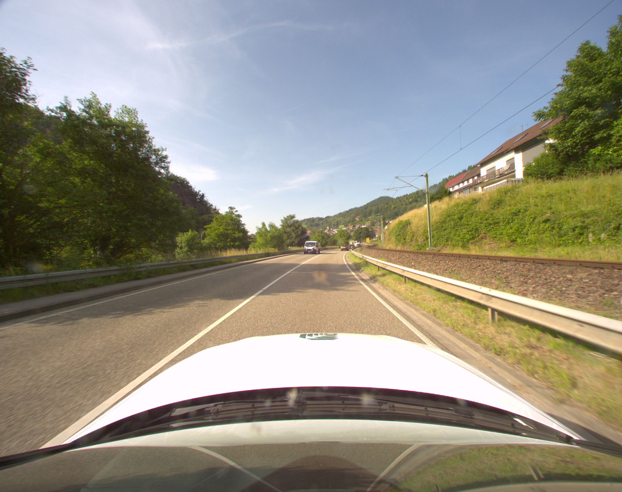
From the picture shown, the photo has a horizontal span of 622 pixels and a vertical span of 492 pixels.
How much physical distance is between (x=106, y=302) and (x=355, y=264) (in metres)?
14.3

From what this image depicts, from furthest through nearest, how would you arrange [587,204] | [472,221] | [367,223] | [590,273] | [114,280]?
1. [367,223]
2. [472,221]
3. [587,204]
4. [114,280]
5. [590,273]

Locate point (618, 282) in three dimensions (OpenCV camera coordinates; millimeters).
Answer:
(5920, 736, 4551)

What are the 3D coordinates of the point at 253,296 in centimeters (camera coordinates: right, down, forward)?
(-186, 153, 698)

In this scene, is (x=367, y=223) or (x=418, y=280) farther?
(x=367, y=223)

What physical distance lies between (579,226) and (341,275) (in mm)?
13520

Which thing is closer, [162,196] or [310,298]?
[310,298]

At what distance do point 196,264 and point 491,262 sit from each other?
50.6 ft

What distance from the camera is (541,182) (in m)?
20.9

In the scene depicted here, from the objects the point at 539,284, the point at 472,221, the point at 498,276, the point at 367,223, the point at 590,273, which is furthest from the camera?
the point at 367,223

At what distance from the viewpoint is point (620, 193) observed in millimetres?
12408

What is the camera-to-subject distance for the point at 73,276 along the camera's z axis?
7.63 metres

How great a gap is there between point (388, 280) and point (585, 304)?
509 cm

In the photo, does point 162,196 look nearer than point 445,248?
Yes

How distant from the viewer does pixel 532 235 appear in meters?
16.0

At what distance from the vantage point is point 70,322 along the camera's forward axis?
4.56 m

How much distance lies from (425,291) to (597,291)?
3.14 meters

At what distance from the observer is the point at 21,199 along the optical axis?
8361 mm

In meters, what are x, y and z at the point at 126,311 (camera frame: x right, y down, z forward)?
(-4.28, 1.50, 5.27)

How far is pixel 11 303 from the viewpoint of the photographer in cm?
568

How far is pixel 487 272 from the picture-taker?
760 centimetres

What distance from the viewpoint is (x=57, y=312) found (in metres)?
5.20

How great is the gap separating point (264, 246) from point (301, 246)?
20.9m
